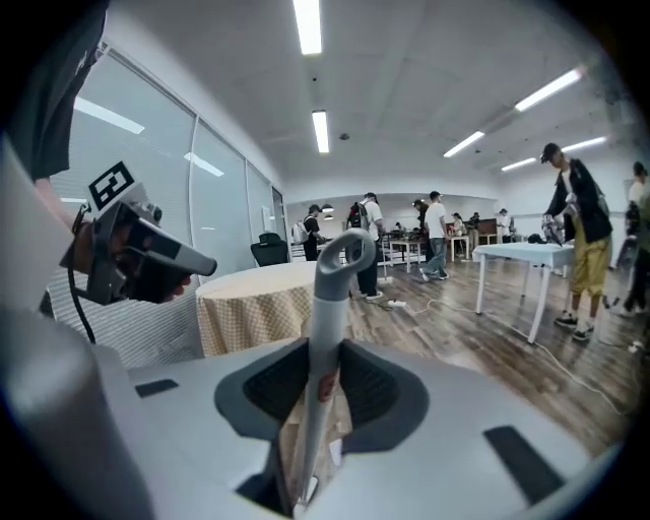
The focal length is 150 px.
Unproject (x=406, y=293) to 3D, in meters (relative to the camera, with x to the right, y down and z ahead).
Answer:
(1.263, 0.465, 2.245)

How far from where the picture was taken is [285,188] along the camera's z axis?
3937 millimetres

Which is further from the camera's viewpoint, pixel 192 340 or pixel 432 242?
pixel 432 242

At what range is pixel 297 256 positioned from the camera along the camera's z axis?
4737mm

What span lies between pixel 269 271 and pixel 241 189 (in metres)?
1.51

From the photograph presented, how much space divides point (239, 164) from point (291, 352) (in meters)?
2.54

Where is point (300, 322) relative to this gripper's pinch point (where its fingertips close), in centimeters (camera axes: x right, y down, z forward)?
(-11.3, 20.9, 54.5)

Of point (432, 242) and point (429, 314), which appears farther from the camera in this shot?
point (432, 242)

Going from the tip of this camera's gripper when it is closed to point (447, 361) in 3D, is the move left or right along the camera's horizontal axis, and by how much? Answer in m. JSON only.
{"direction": "right", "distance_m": 0.887}

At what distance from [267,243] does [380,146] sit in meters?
4.26

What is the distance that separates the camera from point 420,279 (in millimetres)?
2742

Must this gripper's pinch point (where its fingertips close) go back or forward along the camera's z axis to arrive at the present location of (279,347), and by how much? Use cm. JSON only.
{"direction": "back", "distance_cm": 2.0}

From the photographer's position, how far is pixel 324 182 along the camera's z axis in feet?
12.87

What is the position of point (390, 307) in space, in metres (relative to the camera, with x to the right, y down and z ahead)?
(0.827, 0.568, 1.873)

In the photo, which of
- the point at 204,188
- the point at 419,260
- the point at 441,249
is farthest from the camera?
the point at 419,260

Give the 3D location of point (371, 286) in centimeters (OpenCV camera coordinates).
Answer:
(64.7, 34.1, 218.0)

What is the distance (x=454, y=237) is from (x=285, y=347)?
534.1cm

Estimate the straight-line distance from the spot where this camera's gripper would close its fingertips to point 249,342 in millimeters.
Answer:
671

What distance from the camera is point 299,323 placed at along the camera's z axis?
25.47 inches

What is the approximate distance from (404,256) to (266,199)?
4.08 metres

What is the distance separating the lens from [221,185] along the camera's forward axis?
142.6 cm

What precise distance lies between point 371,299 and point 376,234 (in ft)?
3.08

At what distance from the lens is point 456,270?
2.96 m

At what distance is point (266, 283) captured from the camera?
74.5cm

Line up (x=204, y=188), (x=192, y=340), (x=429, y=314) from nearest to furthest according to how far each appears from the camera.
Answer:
(x=192, y=340), (x=204, y=188), (x=429, y=314)

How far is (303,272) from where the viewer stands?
0.94 metres

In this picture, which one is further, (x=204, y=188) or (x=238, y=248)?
(x=238, y=248)
